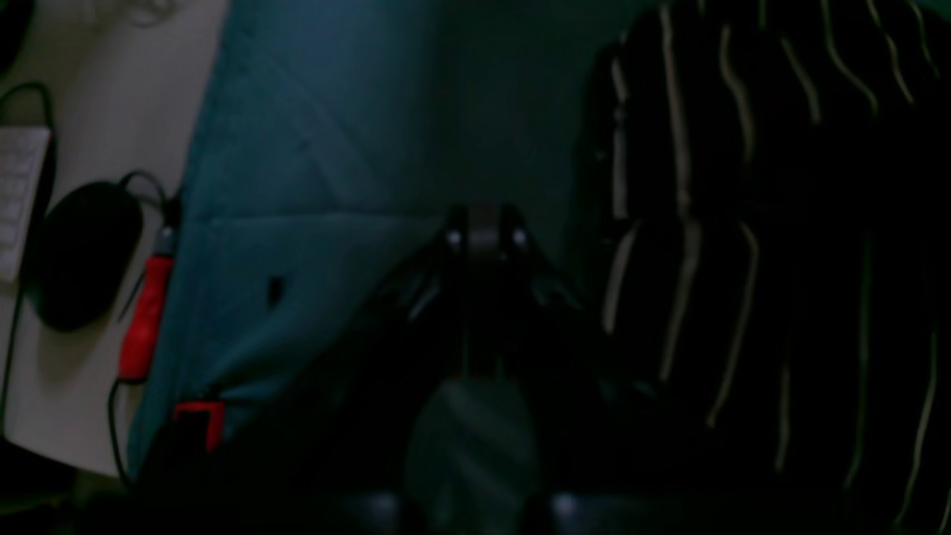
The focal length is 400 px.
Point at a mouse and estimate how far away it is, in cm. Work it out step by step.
Location: (82, 253)
Opposite edges: (50, 327), (110, 182)
Span in pixels = √((110 - 50)² + (327 - 182)²) = 157 px
Real span ≈ 10.5 cm
Depth = focal length × real span / span in pixels = 400 × 10.5 / 157 = 26.8 cm
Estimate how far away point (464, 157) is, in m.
0.246
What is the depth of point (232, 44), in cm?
30.6
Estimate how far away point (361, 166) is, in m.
0.260
